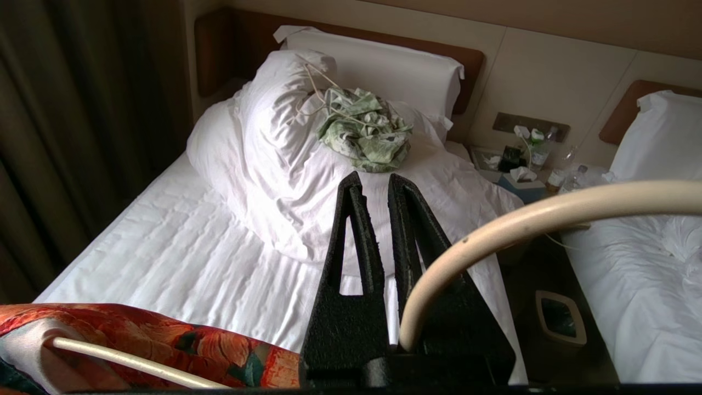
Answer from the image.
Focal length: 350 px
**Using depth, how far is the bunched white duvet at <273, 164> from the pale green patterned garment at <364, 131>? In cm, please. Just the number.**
26.8

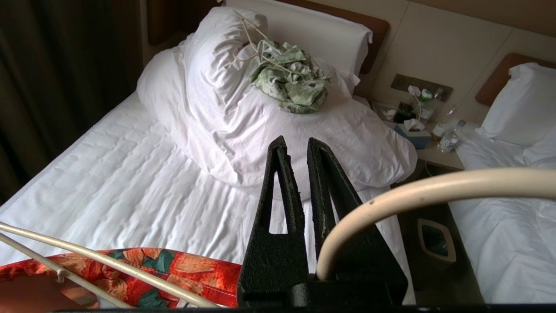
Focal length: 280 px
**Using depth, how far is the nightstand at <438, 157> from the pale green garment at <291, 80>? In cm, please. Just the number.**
103.3

